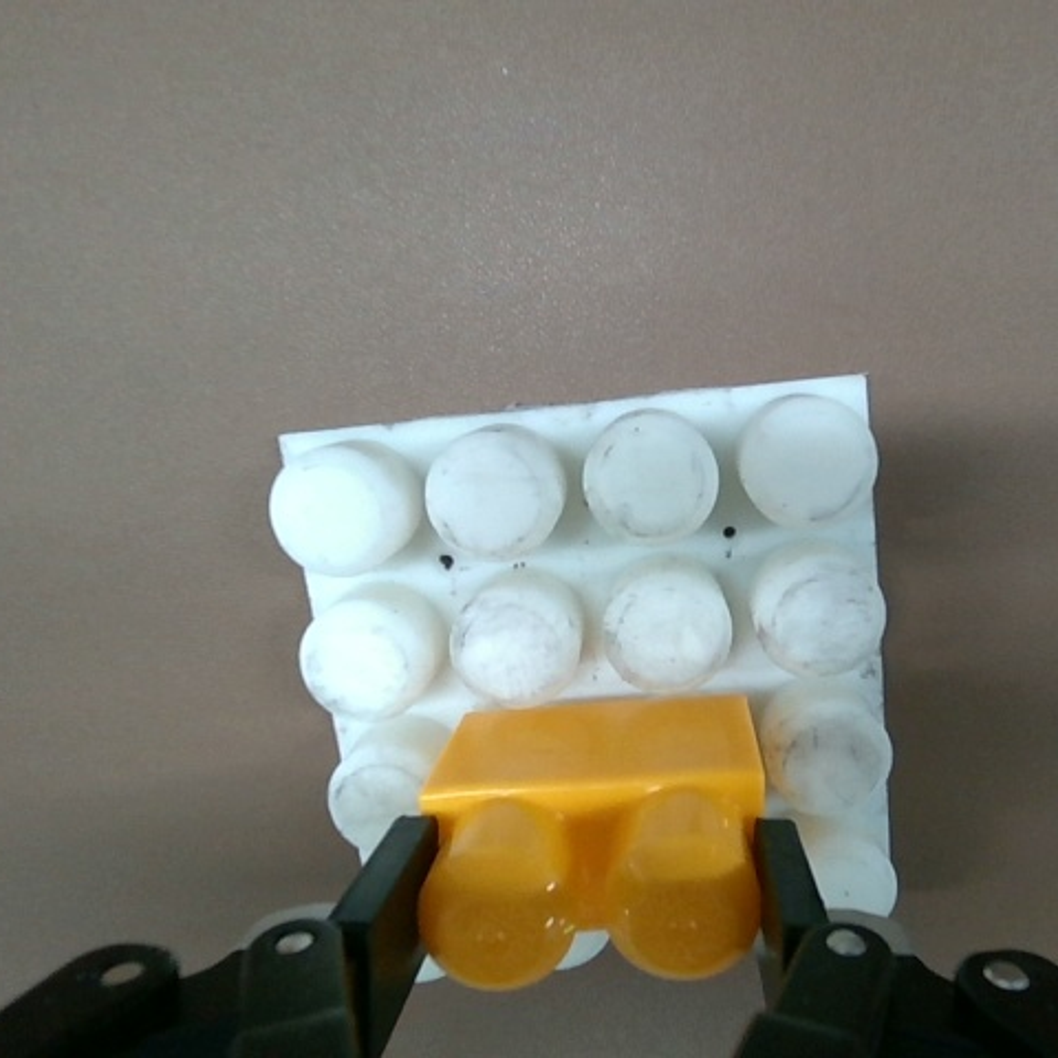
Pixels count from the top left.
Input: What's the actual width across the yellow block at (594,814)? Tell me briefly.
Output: Something like 5.2 centimeters.
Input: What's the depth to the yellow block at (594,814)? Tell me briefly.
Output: I'd say 15.1 centimeters.
